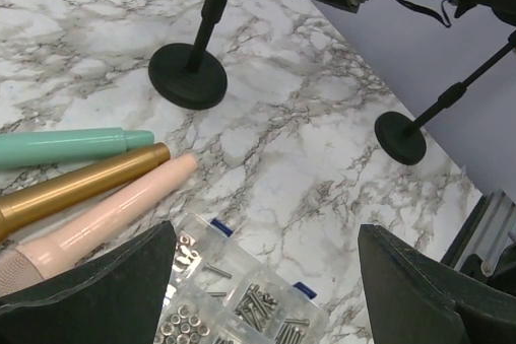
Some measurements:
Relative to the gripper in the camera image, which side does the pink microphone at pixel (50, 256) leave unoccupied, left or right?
right
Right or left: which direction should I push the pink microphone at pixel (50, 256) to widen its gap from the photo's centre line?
left
